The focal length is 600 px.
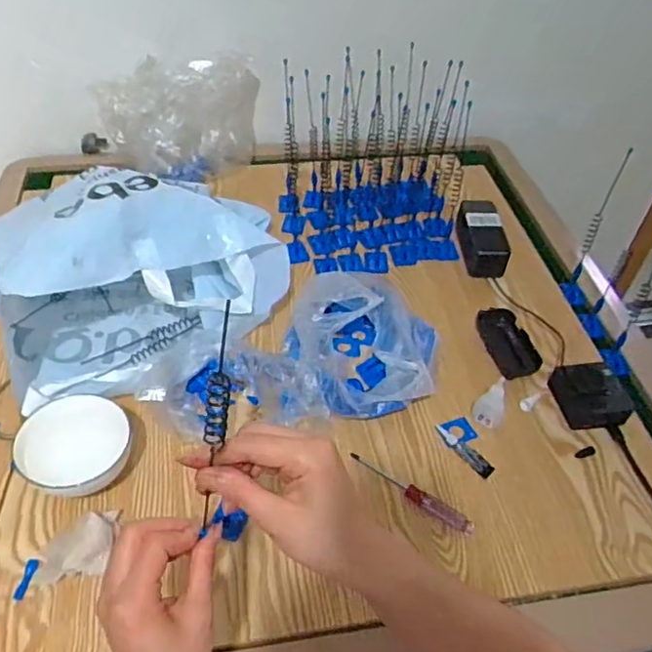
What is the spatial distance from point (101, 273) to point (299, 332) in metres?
0.237

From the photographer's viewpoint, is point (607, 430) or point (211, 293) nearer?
point (607, 430)

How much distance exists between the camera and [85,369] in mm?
741

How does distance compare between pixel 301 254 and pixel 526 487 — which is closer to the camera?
pixel 526 487

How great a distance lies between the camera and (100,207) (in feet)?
2.381

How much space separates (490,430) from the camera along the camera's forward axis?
703 mm

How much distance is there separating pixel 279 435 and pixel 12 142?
1161 millimetres

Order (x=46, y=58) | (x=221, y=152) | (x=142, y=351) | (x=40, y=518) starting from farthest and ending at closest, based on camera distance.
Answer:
(x=46, y=58)
(x=221, y=152)
(x=142, y=351)
(x=40, y=518)

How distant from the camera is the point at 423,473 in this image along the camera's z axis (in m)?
0.667

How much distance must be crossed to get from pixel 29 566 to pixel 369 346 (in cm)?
45.1

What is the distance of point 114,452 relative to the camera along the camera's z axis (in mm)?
601

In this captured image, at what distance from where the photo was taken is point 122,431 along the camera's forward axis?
0.614 metres

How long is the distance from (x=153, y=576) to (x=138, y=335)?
483mm

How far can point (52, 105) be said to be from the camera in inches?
48.07

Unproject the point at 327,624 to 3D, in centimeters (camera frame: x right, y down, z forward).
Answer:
(0.1, 27.6, 53.8)

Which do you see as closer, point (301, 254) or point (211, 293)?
point (211, 293)

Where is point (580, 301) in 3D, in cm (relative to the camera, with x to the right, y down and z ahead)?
(36.3, -3.5, 86.0)

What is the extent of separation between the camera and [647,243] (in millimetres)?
1644

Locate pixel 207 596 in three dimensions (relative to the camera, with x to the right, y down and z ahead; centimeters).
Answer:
(-7.5, 17.1, 36.9)

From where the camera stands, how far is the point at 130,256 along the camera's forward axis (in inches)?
27.80

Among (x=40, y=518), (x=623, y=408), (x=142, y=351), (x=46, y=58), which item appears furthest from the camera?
(x=46, y=58)

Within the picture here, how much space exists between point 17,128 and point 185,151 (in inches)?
18.51

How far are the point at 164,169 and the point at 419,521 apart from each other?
2.326ft
